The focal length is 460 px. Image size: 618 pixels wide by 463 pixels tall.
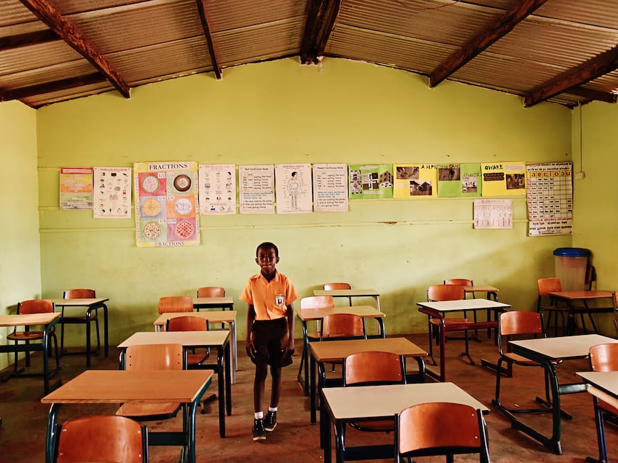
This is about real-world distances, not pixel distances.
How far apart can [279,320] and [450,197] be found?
164 inches

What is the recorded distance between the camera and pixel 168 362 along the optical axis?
3051 millimetres

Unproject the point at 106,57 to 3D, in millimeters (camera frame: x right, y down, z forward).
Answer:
(-2324, -1997, 5204)

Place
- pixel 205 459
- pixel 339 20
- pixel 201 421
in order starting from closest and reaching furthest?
pixel 205 459
pixel 201 421
pixel 339 20

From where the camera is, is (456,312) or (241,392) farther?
(456,312)

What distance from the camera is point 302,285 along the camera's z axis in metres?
6.52

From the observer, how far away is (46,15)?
377cm

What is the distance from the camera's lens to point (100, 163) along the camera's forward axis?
20.5 feet

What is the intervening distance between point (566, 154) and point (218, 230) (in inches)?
207

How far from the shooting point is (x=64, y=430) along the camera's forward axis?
1.98 m

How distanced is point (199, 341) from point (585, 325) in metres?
5.58

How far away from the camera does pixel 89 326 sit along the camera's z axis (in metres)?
5.31

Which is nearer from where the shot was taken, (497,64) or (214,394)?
(214,394)

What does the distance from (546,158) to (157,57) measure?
563cm

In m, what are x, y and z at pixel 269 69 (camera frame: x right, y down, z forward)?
(-0.56, -2.32, 6.52)

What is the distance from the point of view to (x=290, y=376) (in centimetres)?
485

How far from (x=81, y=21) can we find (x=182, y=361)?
3351mm

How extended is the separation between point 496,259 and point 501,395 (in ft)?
9.63

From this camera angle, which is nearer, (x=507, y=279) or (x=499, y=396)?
(x=499, y=396)

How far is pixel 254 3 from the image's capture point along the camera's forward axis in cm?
480

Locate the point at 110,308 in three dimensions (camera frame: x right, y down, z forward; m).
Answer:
(-2.72, 1.06, 6.23)

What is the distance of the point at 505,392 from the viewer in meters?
4.34

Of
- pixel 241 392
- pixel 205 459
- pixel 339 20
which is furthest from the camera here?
pixel 339 20
